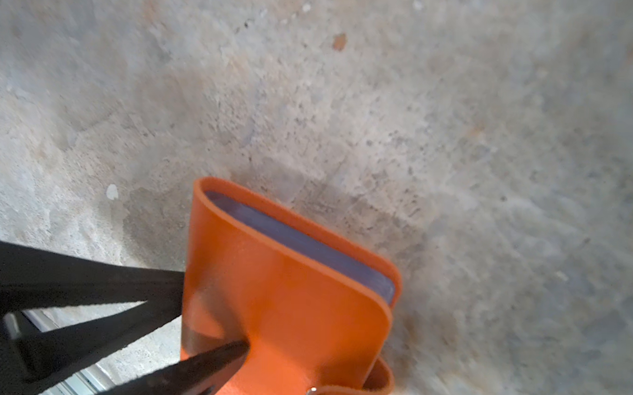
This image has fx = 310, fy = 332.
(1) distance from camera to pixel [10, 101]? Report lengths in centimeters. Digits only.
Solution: 15.9
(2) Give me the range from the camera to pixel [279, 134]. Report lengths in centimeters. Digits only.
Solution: 9.8
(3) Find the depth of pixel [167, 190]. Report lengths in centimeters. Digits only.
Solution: 12.4
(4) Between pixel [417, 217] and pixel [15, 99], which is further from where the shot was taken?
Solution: pixel [15, 99]
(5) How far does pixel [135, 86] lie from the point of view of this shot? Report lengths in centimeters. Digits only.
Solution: 12.0
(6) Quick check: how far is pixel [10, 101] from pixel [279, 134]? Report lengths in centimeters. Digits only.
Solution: 15.9
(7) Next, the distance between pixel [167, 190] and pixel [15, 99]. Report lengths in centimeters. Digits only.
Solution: 10.5
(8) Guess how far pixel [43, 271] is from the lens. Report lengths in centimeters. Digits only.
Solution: 8.2
